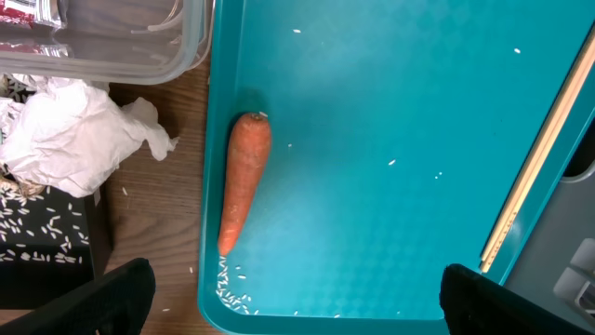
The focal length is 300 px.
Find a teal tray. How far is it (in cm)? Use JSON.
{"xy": [403, 88], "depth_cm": 23.1}
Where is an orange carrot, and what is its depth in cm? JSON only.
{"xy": [248, 149], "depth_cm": 20.9}
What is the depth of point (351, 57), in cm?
21.8
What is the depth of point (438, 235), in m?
0.29
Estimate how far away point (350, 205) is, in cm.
26.7
